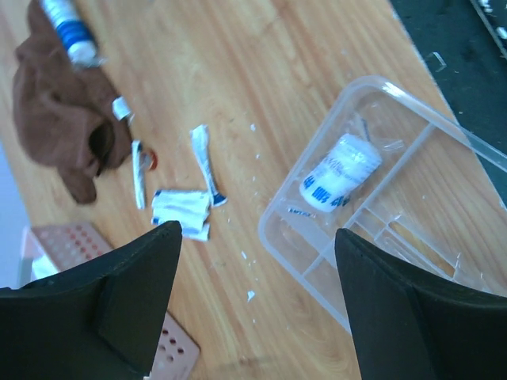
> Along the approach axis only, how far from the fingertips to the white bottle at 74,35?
30.4 centimeters
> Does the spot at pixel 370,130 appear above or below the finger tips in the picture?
above
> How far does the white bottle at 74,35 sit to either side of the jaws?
23.2 centimeters to the left
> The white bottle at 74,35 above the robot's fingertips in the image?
yes
